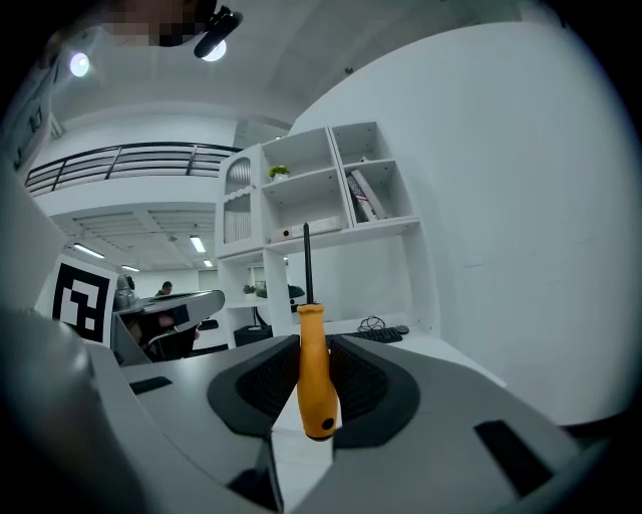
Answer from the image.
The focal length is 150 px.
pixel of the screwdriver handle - (315, 381)
